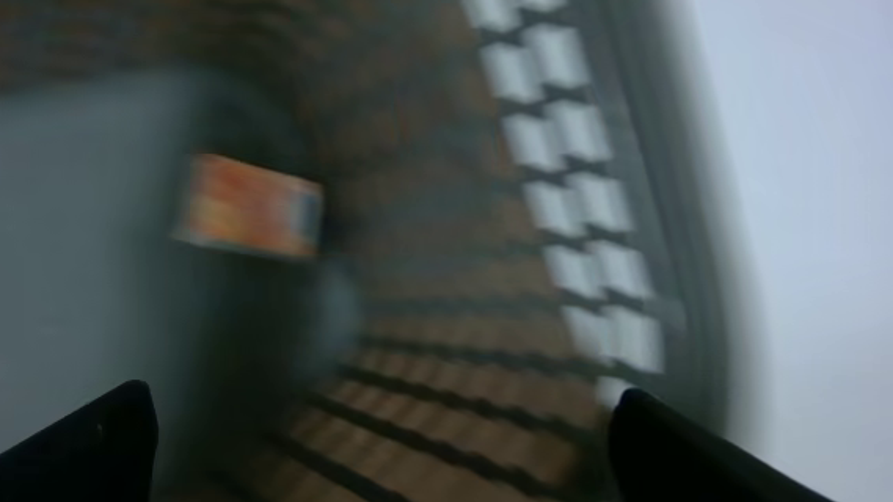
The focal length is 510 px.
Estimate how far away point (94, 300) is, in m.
0.277
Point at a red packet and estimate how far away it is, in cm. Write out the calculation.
Pixel: (253, 214)
Edges: (189, 197), (319, 216)
Size in pixels = sqrt((319 - 189)^2 + (216 - 197)^2) = 131 px
Physical size ≈ 8.3 cm
Distance from the camera = focal length * physical size / size in pixels = 510 * 8.3 / 131 = 32.3 cm
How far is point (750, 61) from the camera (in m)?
0.417
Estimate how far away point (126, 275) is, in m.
0.287
